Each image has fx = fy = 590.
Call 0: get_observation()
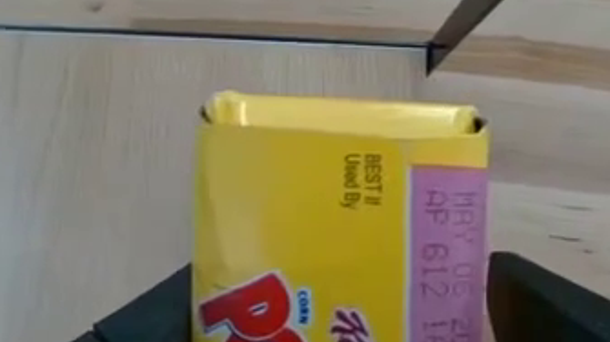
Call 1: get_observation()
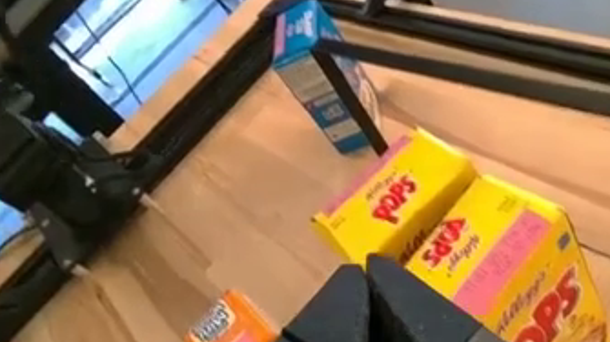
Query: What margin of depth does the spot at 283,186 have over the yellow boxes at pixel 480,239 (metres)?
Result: The gap is 0.360 m.
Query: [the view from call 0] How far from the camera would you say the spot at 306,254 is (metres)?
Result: The spot at 306,254 sits about 0.080 m away.
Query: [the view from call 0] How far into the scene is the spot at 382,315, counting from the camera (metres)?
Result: It's about 0.079 m away.
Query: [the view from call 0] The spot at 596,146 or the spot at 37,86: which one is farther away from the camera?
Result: The farther one is the spot at 596,146.
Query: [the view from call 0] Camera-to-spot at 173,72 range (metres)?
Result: It's roughly 0.212 m from the lens.
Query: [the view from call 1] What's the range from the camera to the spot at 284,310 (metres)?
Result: It's about 0.489 m away.
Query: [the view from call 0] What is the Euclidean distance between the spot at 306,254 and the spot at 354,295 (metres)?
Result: About 0.008 m, straight-line.
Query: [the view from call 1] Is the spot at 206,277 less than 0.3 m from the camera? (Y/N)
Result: N.
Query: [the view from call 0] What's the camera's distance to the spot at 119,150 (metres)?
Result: Close to 0.211 m.
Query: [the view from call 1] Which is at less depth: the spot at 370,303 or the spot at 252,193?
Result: The spot at 370,303 is in front.
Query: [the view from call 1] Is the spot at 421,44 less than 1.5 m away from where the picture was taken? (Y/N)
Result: Y.
